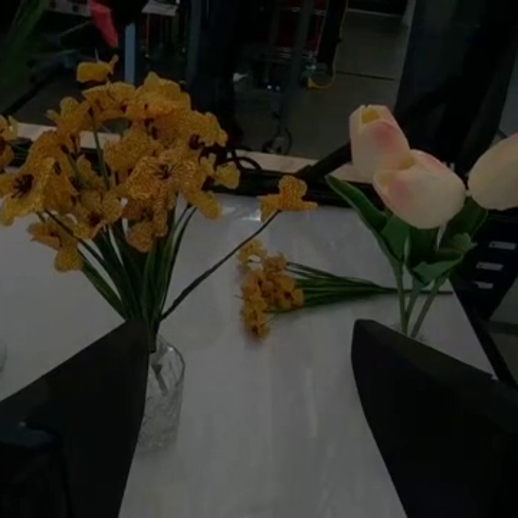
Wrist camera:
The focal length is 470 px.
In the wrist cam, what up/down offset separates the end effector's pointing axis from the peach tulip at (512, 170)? Up by 21 mm
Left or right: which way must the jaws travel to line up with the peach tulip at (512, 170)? Right
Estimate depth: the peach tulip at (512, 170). ~221 mm
